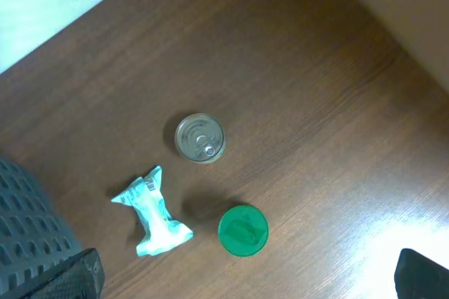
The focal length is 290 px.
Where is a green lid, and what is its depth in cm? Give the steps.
Position in the image: (244, 226)
Endpoints: (243, 205), (243, 256)
Apparent size = 256 - 205 = 51 px
Actual size ~ 6.4 cm
Depth = focal length * actual size / apparent size = 290 * 6.4 / 51 = 36.4 cm
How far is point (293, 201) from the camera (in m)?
0.459
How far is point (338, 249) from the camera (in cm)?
44.9
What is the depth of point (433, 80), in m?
0.490
